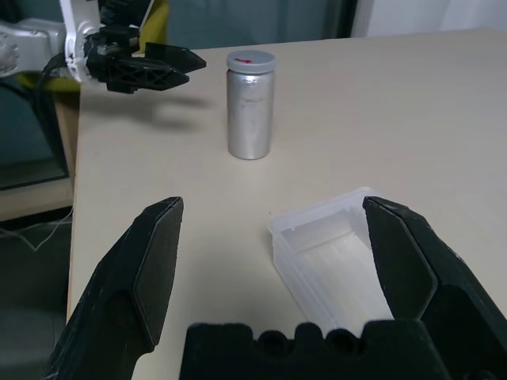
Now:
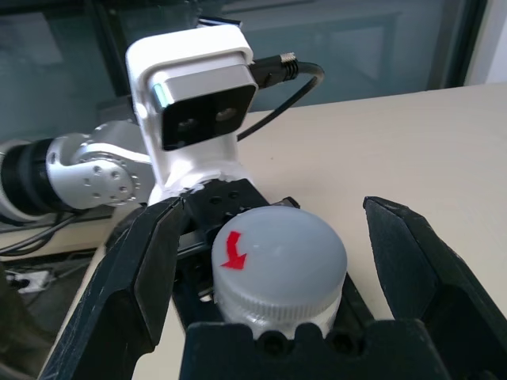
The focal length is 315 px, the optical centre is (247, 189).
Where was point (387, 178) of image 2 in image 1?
[302, 81]
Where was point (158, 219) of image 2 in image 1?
on the gripper
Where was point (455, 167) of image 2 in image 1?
[351, 71]
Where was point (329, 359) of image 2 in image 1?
on the gripper
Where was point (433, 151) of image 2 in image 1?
[333, 62]
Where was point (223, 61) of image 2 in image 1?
out of view
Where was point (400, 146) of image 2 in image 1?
[307, 60]
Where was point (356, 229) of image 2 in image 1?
[284, 112]
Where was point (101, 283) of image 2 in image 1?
on the gripper
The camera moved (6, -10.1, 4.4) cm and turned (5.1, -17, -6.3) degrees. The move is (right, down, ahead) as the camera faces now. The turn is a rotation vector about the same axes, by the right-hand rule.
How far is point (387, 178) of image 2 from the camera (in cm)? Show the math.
Same point in image 1: (302, 81)
Lens distortion: small
Corrected for the turn = (302, 81) rotated by (-5.1, 17, 6.3) degrees = (415, 114)
Disparity in y = 114 − 178 = -64 px
Pixels from centre = 114 − 189 = -75 px
Depth = (focal length × move down − pixels from centre × move ahead) ÷ disparity = (315 × (-10.1) − (-75) × 4.4) ÷ (-64) = (-3181.5 − (-330)) ÷ (-64) = -2851.5 ÷ (-64) = 44.6 cm
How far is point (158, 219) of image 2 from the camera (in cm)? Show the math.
Same point in image 1: it moves with the camera, so can't triangulate
Estimated depth ≈ 9.5 cm
